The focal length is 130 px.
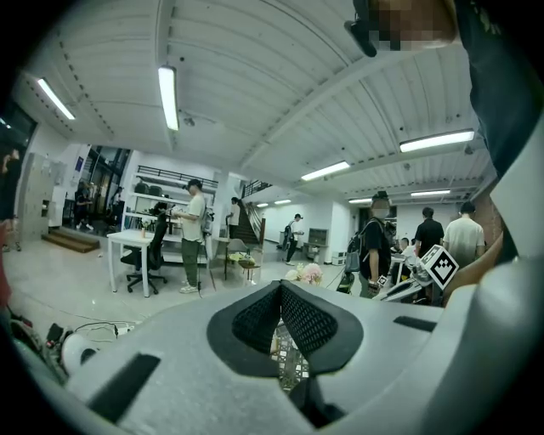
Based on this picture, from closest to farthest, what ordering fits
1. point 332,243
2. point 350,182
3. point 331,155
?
1. point 331,155
2. point 350,182
3. point 332,243

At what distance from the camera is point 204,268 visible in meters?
2.585

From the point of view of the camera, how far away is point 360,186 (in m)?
3.906

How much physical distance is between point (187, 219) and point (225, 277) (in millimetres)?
1361

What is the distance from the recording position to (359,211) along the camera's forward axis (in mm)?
5338

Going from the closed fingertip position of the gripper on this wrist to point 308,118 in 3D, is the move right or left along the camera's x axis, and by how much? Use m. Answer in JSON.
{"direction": "right", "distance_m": 0.496}

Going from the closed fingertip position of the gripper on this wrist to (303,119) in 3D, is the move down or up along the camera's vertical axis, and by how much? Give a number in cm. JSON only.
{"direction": "up", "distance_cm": 163.2}

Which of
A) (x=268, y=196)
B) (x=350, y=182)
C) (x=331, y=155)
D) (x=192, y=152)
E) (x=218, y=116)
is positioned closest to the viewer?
(x=218, y=116)

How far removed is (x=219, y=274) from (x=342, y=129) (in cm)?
356.5

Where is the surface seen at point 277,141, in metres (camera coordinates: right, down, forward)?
(0.027, -1.568, 2.405)

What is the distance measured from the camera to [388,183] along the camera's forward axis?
10.631 feet

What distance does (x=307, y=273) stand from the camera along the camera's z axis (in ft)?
1.364

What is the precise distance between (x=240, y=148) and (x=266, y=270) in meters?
3.090

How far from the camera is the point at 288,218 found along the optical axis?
5623mm

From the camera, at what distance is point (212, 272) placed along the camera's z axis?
2448mm

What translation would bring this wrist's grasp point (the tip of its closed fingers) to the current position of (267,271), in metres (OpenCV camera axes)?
(-0.234, 1.312, 3.008)

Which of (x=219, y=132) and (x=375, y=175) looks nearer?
(x=219, y=132)

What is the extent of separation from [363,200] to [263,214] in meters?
4.469

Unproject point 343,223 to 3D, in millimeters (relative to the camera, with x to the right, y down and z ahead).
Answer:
(2748, 246, 4878)

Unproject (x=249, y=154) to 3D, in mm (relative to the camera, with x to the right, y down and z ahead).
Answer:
(-651, -1554, 2908)

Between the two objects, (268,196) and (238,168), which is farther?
(268,196)

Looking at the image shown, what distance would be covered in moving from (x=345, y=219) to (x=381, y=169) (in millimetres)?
2666

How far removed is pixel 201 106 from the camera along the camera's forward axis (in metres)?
1.512

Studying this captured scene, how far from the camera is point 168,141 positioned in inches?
80.87

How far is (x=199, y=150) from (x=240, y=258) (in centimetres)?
294.2

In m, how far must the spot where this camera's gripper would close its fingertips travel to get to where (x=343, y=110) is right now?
2.266
